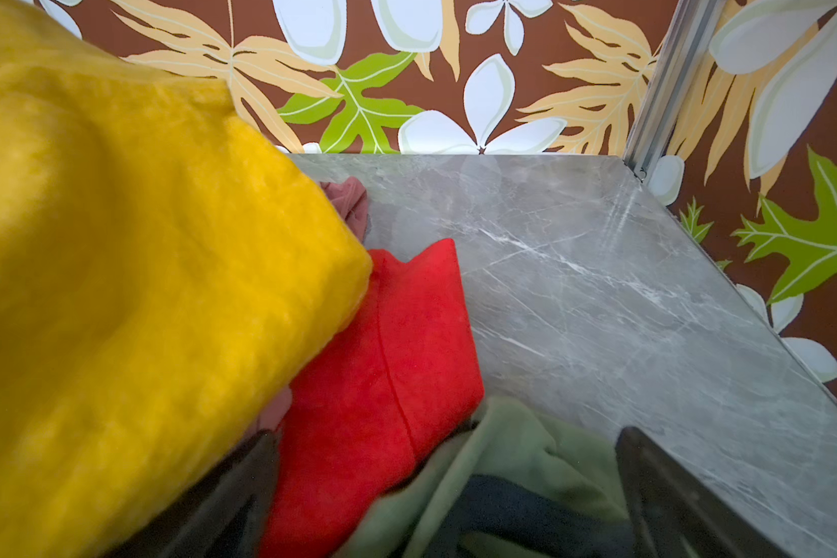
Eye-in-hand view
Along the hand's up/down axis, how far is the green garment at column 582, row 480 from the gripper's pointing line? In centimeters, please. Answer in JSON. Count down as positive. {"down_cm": 5}
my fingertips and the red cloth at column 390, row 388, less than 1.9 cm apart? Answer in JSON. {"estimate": false}
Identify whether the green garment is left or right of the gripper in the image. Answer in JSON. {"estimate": "right"}
